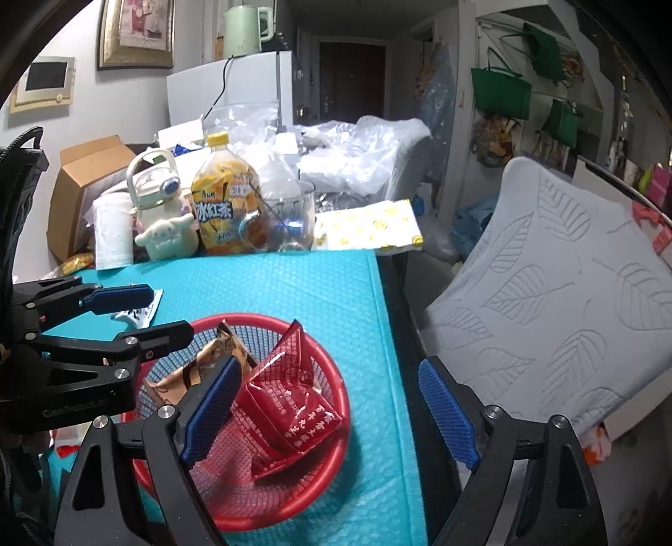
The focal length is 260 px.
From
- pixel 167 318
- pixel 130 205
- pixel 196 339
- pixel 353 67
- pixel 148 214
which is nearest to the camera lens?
pixel 196 339

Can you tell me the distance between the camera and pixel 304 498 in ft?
0.359

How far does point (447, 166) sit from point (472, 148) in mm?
244

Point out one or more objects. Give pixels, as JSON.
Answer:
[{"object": "white leaf-patterned chair", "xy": [567, 294]}, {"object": "white snack packet", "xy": [139, 313]}, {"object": "brown-and-gold snack packet", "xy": [218, 356]}, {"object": "red mesh basket", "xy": [287, 492]}]

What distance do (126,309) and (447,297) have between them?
1.735 ft

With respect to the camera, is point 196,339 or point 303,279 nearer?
point 196,339

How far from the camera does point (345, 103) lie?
9.648 feet

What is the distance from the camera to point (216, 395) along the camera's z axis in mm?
86

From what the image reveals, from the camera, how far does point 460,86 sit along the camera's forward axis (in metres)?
1.166

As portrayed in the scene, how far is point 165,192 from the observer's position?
0.989 feet

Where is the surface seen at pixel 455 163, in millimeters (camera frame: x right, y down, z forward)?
(890, -886, 1542)

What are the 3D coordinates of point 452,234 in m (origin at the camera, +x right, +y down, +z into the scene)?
(0.818, -0.350, 1.575)

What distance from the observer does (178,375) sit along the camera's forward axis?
0.578ft

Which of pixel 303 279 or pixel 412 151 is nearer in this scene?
pixel 303 279

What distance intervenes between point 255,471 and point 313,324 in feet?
0.530

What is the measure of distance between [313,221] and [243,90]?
763mm

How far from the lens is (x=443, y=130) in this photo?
153.1 cm

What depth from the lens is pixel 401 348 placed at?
0.853ft
